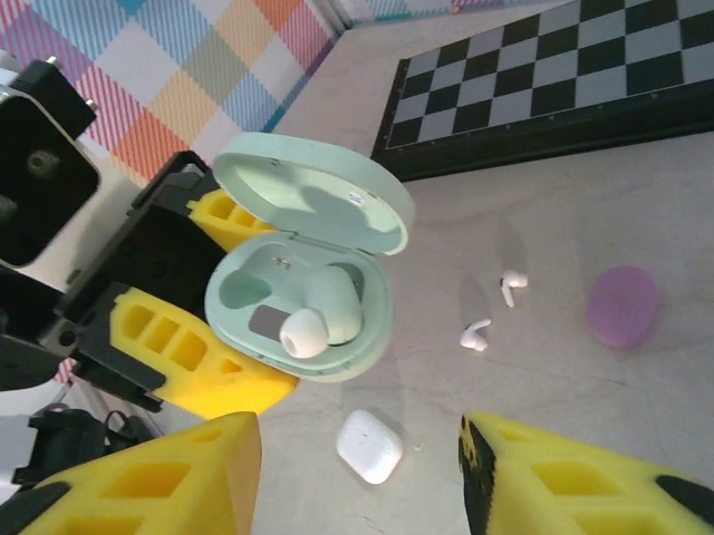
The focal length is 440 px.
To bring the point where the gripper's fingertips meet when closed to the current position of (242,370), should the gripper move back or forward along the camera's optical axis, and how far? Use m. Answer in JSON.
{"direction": "forward", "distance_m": 0.033}

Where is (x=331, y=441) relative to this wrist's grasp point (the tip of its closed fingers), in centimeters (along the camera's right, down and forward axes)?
(-2.0, 12.5, 31.3)

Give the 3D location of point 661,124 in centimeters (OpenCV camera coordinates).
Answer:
(26.5, -12.4, 37.2)

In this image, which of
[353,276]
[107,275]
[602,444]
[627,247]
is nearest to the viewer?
[353,276]

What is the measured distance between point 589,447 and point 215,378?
95mm

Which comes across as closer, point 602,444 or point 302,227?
point 302,227

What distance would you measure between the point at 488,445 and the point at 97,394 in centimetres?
71.4

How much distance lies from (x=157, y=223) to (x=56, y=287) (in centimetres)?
4.5

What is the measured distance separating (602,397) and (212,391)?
0.291 meters

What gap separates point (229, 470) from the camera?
0.073 m

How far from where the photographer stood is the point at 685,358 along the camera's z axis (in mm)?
295

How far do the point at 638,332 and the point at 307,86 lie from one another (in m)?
0.671

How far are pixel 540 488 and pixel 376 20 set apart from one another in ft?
2.906

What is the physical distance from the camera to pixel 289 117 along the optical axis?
75.8cm

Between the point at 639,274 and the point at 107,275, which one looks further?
the point at 639,274

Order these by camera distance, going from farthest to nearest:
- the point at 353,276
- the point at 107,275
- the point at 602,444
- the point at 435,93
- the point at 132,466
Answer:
the point at 435,93, the point at 602,444, the point at 107,275, the point at 353,276, the point at 132,466

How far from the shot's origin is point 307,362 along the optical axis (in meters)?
0.116

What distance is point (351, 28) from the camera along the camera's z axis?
0.840 m

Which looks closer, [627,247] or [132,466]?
[132,466]

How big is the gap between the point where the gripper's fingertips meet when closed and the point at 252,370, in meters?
0.045

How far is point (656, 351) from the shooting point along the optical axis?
306 mm

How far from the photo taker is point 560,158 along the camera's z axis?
1.398 ft

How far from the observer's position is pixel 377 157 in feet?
1.670

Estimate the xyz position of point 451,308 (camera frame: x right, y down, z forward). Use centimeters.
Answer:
(9.3, 3.6, 40.9)

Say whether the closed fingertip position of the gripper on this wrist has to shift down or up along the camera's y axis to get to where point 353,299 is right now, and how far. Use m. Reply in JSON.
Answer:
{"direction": "up", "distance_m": 0.027}

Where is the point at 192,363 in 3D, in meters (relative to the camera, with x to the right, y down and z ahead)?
(-0.048, 0.029, 0.133)

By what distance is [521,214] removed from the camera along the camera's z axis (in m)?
0.418
